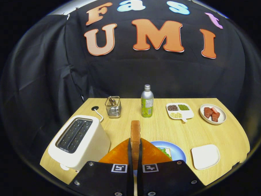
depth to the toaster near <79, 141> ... 19.1 centimeters
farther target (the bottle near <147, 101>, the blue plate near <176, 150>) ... The bottle
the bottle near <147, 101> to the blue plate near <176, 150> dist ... 28.6 centimeters
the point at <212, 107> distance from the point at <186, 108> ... 22.2 centimeters
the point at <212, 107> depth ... 47.9 centimeters
